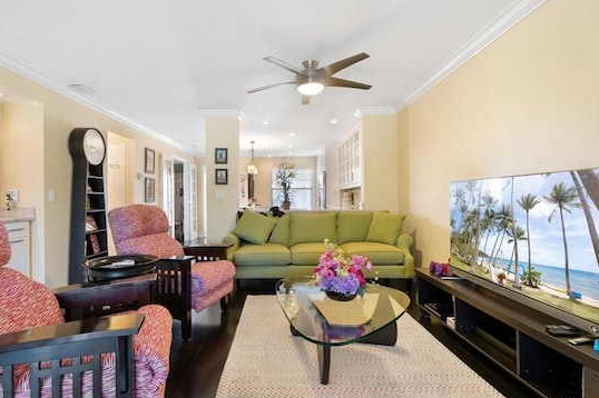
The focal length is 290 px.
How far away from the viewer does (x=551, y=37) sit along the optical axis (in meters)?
1.98

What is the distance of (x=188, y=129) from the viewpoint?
548 centimetres

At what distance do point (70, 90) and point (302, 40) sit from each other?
2945 mm

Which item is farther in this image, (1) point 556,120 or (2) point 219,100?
(2) point 219,100

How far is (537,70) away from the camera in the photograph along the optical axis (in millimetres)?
2087

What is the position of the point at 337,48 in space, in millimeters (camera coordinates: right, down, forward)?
(328, -1328, 2586)

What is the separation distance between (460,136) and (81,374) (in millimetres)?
3331

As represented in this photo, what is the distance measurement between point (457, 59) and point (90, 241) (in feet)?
15.7

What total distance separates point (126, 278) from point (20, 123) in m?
2.58

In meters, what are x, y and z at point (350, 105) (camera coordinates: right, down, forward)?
(0.71, -1.35, 4.23)

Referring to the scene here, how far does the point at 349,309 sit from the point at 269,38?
2.19m

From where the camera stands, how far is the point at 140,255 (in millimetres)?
2344

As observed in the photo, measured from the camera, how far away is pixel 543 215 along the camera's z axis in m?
1.73

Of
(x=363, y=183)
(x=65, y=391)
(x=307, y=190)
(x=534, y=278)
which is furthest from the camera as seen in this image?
(x=307, y=190)

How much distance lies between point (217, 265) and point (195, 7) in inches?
85.7

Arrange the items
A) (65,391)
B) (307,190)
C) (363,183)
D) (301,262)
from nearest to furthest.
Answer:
(65,391), (301,262), (363,183), (307,190)

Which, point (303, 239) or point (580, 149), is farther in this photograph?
point (303, 239)

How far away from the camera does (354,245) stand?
3.78 metres

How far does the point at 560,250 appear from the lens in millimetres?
1626

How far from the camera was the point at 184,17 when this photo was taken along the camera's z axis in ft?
6.80

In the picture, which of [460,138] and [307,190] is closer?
[460,138]

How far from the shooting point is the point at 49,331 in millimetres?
1038

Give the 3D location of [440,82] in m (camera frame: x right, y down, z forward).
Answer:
(1.53, -1.28, 3.30)
